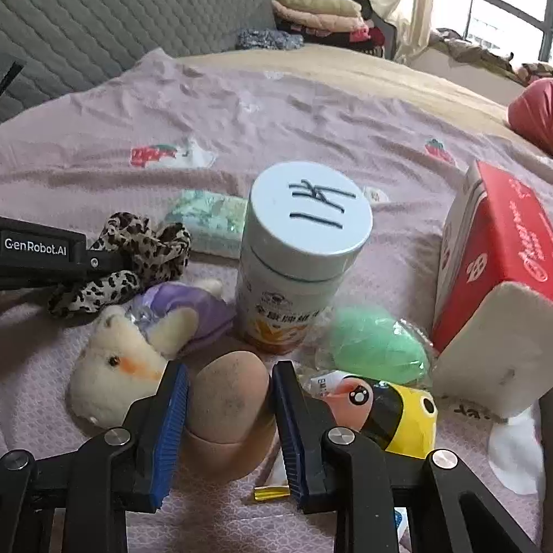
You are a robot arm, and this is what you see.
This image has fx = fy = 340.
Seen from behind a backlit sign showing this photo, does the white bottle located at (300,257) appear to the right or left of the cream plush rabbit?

Left

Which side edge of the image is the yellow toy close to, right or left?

Right

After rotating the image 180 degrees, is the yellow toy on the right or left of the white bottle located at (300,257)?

Left

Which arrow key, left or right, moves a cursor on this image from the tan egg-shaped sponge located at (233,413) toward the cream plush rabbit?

Left

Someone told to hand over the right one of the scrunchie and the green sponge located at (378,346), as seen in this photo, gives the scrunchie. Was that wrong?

Yes

